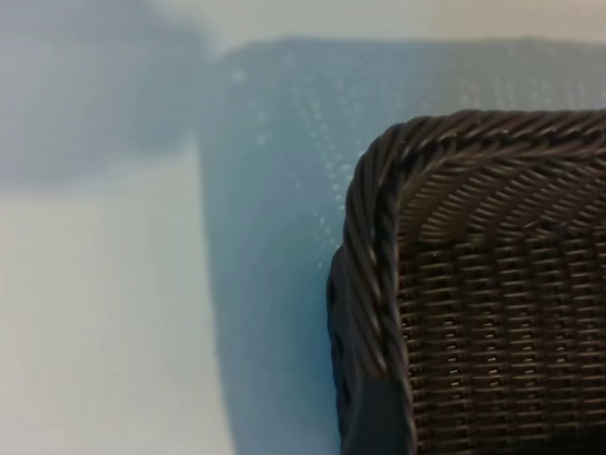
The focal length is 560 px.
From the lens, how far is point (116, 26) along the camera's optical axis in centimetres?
21.4

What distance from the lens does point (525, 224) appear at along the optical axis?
23.8cm

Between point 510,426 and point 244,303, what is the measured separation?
127 millimetres

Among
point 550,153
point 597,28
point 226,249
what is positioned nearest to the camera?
point 550,153

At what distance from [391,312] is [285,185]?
8.9 cm

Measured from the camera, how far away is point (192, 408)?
0.700ft

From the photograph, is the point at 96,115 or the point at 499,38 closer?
the point at 96,115

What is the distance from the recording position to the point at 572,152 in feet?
0.594

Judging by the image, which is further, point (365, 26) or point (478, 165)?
point (365, 26)

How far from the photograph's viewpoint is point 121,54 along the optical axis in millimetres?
214

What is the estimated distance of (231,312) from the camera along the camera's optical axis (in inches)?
8.67

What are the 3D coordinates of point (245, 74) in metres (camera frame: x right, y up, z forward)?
(-0.023, 0.062, 0.228)

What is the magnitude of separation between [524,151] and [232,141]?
109 millimetres

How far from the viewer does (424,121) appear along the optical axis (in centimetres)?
16.7

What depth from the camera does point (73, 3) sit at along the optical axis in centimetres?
21.0

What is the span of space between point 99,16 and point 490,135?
14.8 cm

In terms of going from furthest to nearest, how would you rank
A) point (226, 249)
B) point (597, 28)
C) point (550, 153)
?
point (597, 28)
point (226, 249)
point (550, 153)

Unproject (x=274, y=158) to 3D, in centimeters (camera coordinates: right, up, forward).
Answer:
(-1.2, 2.8, 22.9)

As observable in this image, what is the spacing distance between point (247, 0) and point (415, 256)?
0.126 meters

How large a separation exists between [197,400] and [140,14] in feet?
0.486

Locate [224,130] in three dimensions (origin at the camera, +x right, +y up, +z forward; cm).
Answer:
(-3.1, 3.8, 22.4)

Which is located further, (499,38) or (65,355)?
(499,38)

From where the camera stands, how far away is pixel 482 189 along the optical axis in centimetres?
20.0
